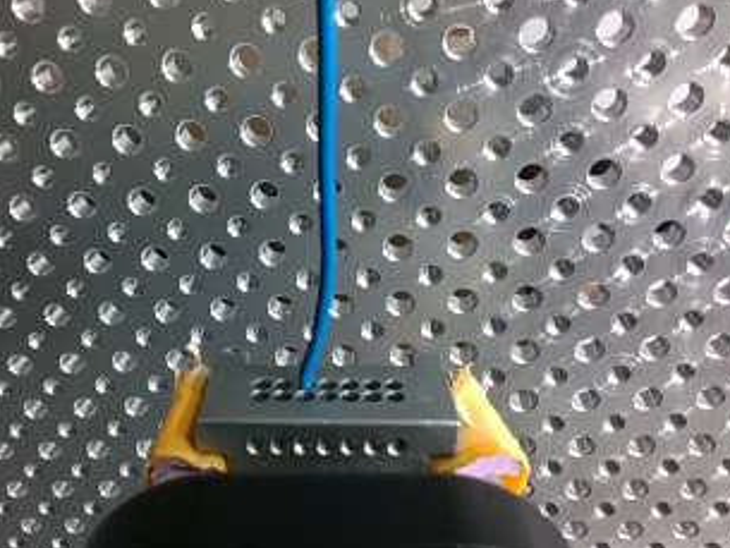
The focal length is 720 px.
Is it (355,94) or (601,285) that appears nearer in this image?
(355,94)

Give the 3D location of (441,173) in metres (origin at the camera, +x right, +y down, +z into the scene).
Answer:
(0.023, -0.030, 0.218)

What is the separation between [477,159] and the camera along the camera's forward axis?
21.5 cm

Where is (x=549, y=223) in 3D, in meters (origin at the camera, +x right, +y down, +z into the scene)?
(0.056, -0.015, 0.223)

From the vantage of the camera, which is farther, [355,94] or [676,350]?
[676,350]

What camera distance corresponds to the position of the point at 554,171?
0.708ft

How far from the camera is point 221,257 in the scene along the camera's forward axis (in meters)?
0.24

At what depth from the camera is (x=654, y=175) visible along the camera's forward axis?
8.49 inches

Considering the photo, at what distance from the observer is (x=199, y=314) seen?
9.61 inches

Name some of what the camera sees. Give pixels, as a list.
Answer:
- dark connector (329, 408)
- blue cable (329, 168)

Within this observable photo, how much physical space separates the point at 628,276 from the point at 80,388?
19.4cm

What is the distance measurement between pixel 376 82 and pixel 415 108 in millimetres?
13

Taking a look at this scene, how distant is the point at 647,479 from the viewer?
0.27m

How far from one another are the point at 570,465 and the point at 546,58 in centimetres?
14.4

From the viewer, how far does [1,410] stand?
0.27 meters

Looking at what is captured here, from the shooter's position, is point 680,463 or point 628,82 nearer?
point 628,82

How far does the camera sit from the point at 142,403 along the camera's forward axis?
266mm
